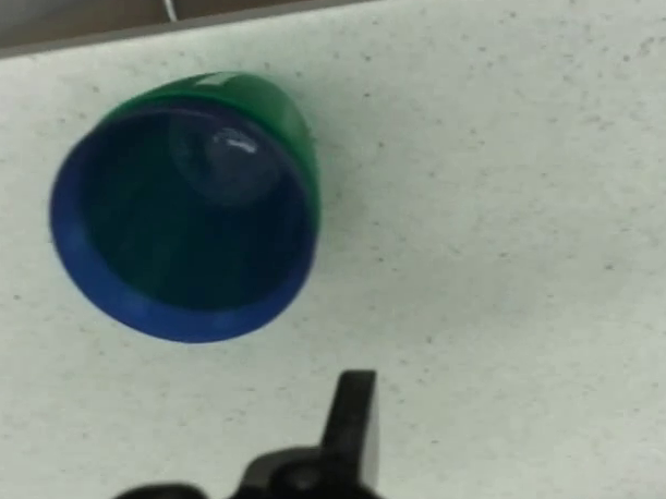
Operator: Locate a blue cup with one point.
Robot: x=103, y=268
